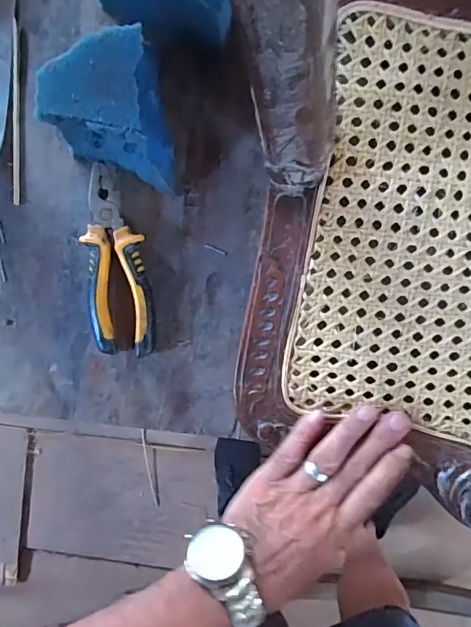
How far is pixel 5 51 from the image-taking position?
0.411m

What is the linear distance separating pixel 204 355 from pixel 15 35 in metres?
0.321

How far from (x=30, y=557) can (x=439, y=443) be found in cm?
113.0

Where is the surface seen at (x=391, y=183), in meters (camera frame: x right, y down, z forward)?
(0.117, -0.098, 0.359)

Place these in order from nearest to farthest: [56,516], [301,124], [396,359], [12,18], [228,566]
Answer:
[301,124]
[228,566]
[396,359]
[12,18]
[56,516]

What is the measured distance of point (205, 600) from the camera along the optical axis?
1.089ft

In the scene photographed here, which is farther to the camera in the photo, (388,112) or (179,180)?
(179,180)

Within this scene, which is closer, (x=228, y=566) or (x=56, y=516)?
(x=228, y=566)

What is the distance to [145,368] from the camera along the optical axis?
41.9cm

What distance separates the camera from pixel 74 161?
0.417 metres

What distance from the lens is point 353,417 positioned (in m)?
0.367

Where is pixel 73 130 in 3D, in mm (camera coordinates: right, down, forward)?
(-128, -144, 376)

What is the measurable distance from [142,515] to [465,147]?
105.6 cm

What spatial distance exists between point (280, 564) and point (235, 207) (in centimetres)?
28.1

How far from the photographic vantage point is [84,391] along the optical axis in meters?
0.421

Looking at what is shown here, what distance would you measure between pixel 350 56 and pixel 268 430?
291mm

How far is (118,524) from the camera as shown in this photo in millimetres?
1137

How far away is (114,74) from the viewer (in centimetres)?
36.0

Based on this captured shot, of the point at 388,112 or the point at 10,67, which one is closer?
the point at 388,112

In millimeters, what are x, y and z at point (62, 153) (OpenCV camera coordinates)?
(-151, -140, 417)

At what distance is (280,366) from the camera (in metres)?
0.379

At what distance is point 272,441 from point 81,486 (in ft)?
2.990

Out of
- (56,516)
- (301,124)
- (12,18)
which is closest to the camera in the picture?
(301,124)
